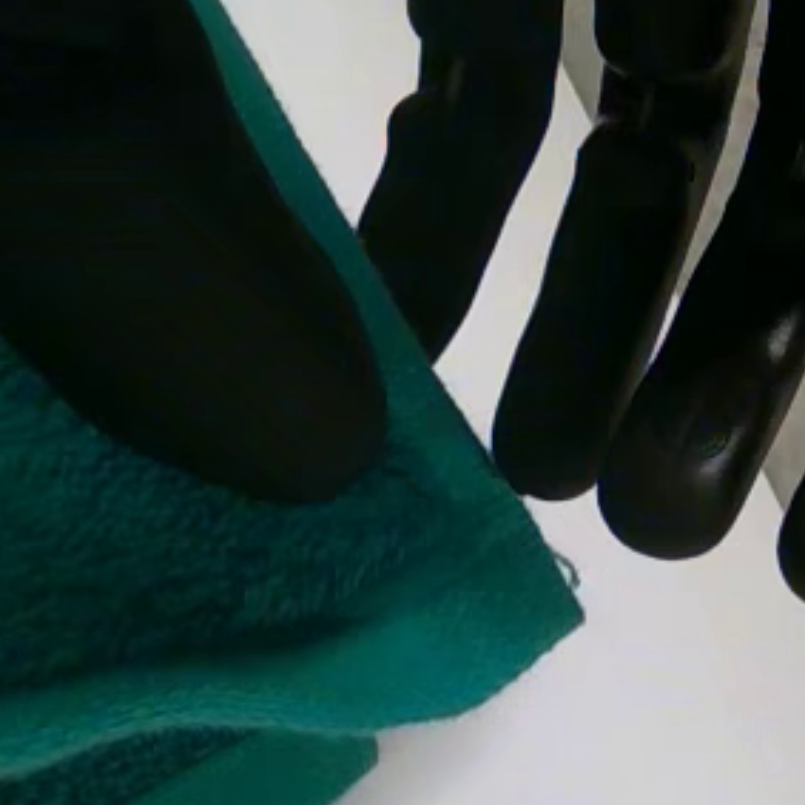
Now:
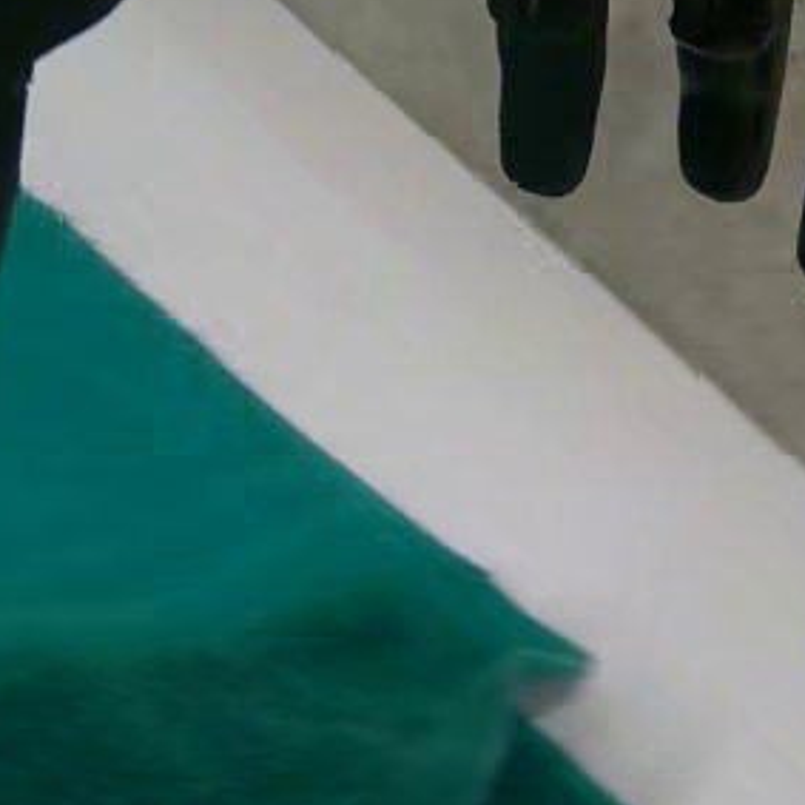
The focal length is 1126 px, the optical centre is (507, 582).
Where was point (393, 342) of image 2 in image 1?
out of view
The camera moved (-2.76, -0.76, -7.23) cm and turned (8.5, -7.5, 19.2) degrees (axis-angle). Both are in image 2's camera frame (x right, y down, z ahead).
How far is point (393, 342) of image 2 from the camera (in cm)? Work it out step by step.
Same point in image 1: out of view, so can't triangulate
Depth ≈ 42.8 cm
